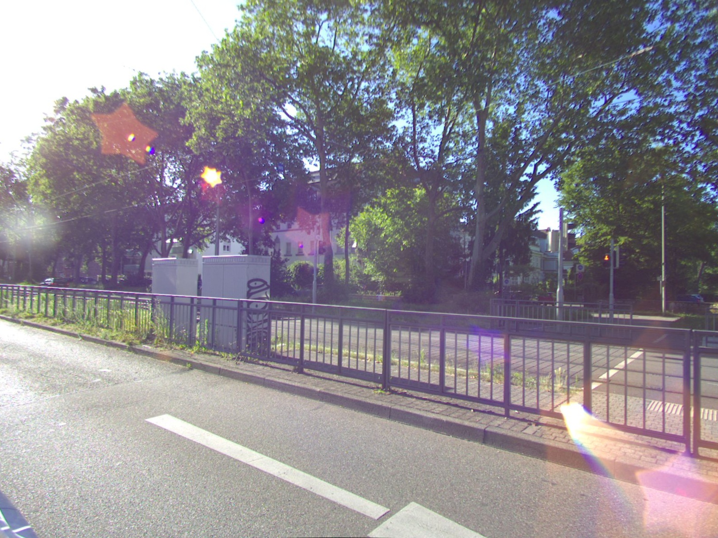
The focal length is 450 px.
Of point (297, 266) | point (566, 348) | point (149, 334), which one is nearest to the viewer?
point (149, 334)

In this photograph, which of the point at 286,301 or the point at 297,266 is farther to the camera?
the point at 297,266

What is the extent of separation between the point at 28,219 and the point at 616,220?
2990 inches

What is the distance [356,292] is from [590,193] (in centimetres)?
2409

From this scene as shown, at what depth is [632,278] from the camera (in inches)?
1544

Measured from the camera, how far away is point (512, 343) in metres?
10.7

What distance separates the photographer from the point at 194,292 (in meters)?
9.14

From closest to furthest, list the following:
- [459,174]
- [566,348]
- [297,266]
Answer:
[566,348] → [459,174] → [297,266]

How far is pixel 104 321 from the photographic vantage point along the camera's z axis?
10993 millimetres

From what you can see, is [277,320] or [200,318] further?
[200,318]

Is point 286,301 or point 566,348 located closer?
point 286,301

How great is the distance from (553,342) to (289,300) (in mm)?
7707

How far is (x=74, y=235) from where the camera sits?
182 ft

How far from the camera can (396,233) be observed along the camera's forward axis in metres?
45.5

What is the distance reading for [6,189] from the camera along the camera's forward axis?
59529 mm

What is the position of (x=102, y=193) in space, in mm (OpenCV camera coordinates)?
(-19851, -5684, 33838)

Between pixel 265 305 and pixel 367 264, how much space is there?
3799 centimetres

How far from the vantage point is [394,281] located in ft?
152

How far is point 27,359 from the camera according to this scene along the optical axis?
24.2 feet

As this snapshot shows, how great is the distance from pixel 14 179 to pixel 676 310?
76.7 meters

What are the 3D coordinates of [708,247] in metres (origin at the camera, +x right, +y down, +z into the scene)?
(34.27, -2.05, 45.41)

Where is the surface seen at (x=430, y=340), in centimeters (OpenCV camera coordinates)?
(171, 167, 1083)

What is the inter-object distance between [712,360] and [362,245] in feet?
144
